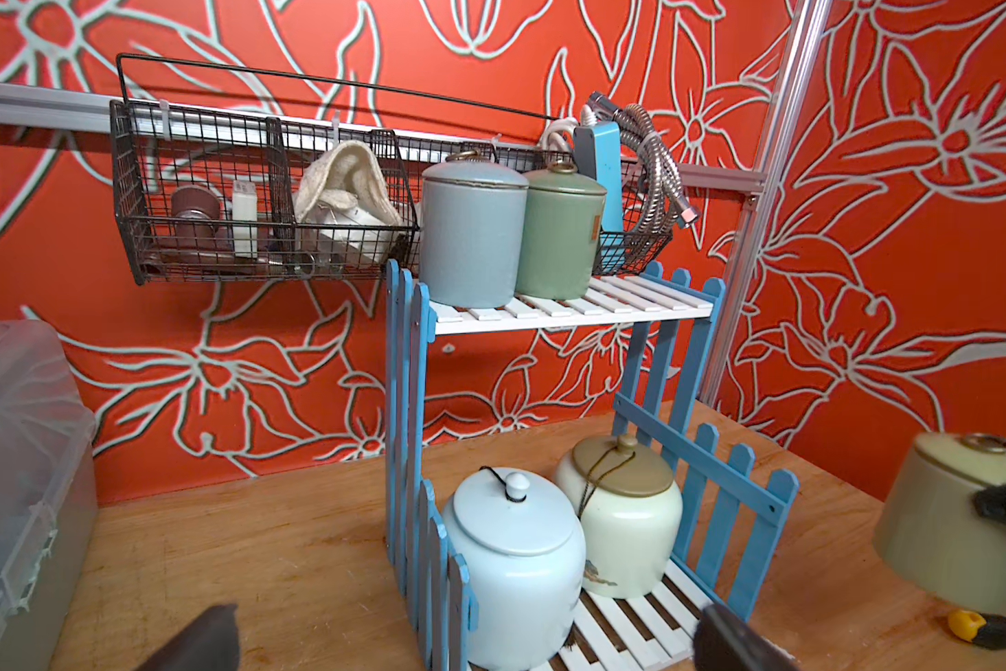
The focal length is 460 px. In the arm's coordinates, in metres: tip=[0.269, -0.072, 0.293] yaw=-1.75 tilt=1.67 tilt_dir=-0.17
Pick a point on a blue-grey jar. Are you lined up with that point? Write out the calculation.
Blue-grey jar: at (474, 192)
Going straight down, the gripper lands: below the image
Offset right in the image ≈ 0.004 m
Offset up in the image ≈ 0.252 m
Image right, in the arm's axes = (cos(yaw), sin(yaw)) = (cos(-1.75), sin(-1.75)) = (-0.178, -0.984)
Image up, in the arm's axes = (-sin(yaw), cos(yaw)) = (0.984, -0.178)
Move = offset right × image right + offset up × image up = 0.004 × (-0.178, -0.984) + 0.252 × (0.984, -0.178) = (0.247, -0.049) m
Goal = tip + move = (0.269, -0.072) + (0.247, -0.049) = (0.516, -0.121) m
Length of the move = √(0.247² + (-0.049)²) = 0.252 m
Lined up (within 0.02 m)? 0.252 ≥ 0.02, so no
